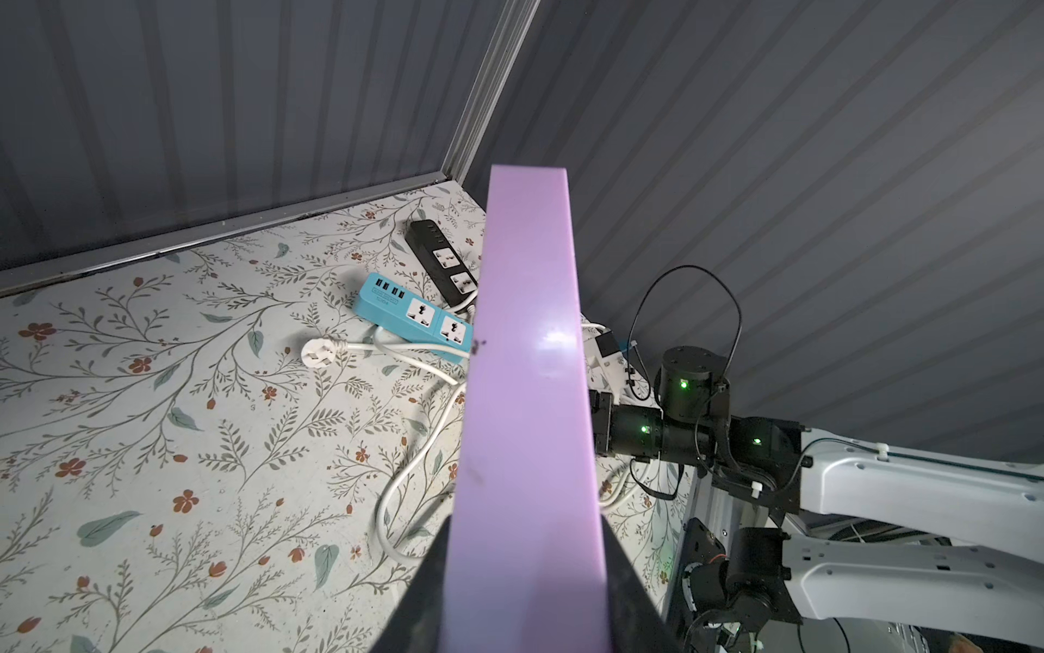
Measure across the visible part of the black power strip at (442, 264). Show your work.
Actual size ≈ 15.0 cm
Opposite edges: (414, 221), (465, 298)
Size in pixels = √((465 - 414)² + (298 - 221)²) = 92 px
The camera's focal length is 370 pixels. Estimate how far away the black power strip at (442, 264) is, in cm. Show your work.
Depth = focal length · actual size / size in pixels = 370 · 15.0 / 92 = 60.3 cm
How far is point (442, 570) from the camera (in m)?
0.074
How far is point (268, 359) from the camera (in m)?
0.402
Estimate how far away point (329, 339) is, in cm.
44.9
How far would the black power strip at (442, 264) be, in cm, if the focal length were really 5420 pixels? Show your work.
Depth = focal length · actual size / size in pixels = 5420 · 15.0 / 92 = 883.7 cm
